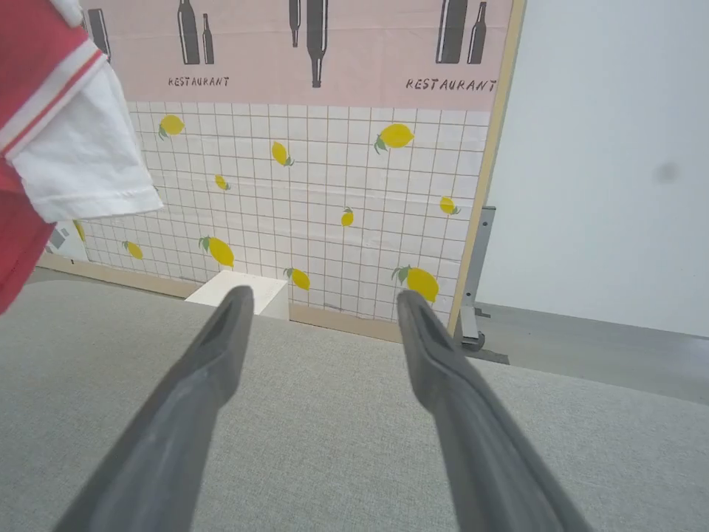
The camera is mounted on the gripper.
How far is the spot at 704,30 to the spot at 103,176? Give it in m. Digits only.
1.097
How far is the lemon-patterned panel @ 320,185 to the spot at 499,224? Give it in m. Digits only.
0.500
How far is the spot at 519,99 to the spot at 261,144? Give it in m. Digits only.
0.625
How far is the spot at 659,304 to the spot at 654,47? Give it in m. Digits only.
0.629
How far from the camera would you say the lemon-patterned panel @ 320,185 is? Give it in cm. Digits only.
90.7
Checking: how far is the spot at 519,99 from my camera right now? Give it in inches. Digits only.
35.2
